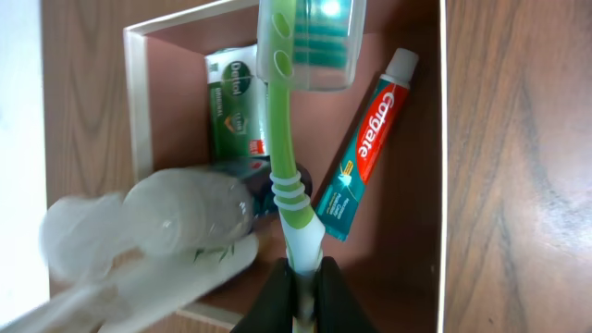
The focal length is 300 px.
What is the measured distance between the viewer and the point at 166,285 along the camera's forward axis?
0.16m

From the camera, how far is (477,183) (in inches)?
7.85

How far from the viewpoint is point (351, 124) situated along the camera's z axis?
22.9 centimetres

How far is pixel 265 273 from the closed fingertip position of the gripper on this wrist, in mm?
171

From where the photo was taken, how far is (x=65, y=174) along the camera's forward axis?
0.39 metres

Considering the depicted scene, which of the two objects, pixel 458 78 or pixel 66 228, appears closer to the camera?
pixel 66 228

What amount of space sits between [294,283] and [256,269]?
0.19 meters

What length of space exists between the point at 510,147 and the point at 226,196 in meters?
0.18

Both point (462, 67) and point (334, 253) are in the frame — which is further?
point (334, 253)

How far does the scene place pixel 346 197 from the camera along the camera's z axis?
0.22 m

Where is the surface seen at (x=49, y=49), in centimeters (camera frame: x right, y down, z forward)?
(-31.9, -15.2, 38.3)

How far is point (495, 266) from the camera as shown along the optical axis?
0.20 m

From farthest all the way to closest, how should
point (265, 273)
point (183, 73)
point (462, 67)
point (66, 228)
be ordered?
point (265, 273) → point (183, 73) → point (462, 67) → point (66, 228)

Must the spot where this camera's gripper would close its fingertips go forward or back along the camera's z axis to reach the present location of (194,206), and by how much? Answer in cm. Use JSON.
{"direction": "forward", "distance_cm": 5.9}

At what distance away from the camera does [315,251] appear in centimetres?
8.5

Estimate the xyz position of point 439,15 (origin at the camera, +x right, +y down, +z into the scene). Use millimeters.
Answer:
(59, -63, 124)

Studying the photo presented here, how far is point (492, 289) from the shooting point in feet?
0.66

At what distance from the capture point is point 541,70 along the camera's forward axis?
0.18m

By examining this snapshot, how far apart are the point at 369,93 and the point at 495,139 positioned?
0.09 m

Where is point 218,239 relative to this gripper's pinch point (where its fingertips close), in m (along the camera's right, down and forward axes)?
(-0.042, 0.005, 0.068)

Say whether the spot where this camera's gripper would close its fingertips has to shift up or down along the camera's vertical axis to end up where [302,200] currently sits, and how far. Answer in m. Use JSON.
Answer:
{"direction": "up", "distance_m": 0.025}

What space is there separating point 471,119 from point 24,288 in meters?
0.57

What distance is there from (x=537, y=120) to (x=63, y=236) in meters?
0.26

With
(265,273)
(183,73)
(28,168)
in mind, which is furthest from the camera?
(28,168)

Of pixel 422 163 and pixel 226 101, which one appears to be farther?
pixel 226 101

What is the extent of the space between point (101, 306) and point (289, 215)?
0.336ft

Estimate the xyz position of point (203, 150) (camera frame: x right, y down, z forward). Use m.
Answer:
(-0.079, -0.014, 0.251)
